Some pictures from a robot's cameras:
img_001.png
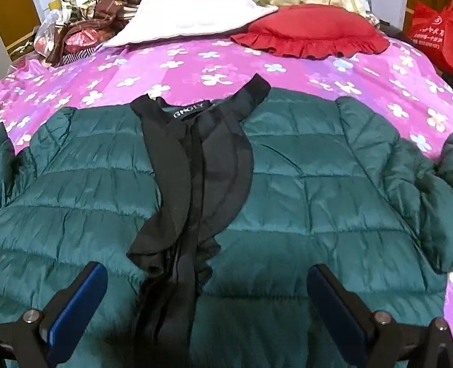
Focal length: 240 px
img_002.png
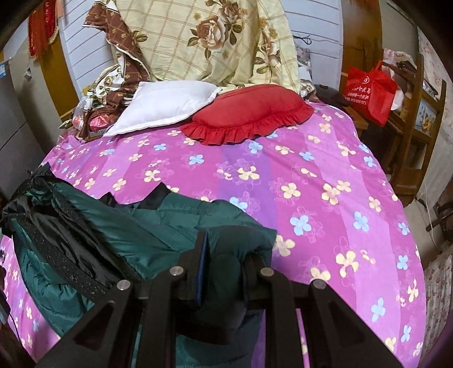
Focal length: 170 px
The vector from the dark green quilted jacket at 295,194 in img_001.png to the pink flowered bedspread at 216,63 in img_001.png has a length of 32.0 cm.
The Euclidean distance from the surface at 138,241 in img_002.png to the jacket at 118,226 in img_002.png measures 2.9 cm.
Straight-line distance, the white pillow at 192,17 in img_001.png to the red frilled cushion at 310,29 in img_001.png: 27.9 cm.
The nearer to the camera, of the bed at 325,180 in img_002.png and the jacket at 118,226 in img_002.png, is the jacket.
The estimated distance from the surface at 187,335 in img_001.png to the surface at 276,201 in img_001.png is 11.7 cm.
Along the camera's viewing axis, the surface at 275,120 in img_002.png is 45.7 cm out.
